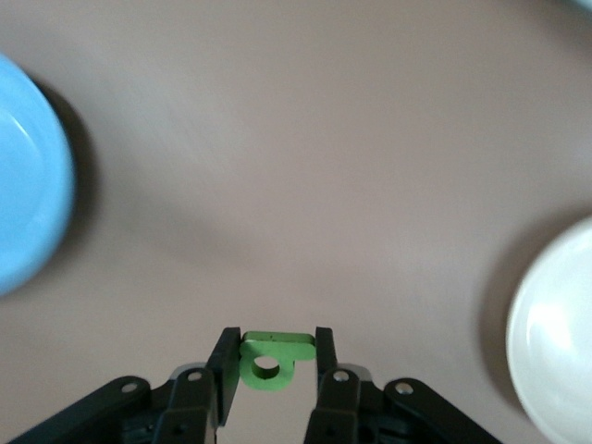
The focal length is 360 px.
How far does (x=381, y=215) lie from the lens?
298mm

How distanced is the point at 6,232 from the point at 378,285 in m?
0.312

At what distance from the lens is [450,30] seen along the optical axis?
0.950 feet

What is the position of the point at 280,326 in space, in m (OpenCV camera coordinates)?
(-0.015, 0.085, 0.303)

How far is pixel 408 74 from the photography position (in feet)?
0.957

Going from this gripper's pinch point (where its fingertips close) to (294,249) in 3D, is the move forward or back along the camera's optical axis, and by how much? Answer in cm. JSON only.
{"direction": "forward", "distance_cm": 13.5}

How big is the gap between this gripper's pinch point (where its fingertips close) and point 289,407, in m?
0.170

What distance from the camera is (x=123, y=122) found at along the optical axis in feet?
0.967

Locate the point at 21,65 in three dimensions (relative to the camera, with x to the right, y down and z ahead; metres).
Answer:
(-0.228, -0.132, 0.293)

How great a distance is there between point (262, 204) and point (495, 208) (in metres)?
0.194

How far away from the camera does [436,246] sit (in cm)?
29.9

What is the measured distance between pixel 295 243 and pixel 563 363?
0.808ft

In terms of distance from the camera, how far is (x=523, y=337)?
0.290 meters

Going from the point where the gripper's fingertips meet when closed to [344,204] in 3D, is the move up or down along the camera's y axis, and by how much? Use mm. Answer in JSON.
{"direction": "up", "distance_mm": 80}

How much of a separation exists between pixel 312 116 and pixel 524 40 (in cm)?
18.3

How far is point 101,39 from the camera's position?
0.959 ft

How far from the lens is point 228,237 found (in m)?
0.299

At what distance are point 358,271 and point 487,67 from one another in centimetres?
19.7

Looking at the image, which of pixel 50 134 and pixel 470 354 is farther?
pixel 470 354

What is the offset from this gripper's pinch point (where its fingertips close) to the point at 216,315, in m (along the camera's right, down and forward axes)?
(-0.059, 0.014, 0.138)

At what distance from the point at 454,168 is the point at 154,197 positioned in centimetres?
24.9

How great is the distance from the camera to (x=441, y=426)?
0.092 m

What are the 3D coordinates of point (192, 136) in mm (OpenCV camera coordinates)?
(-88, -74, 295)

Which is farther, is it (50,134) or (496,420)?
(496,420)
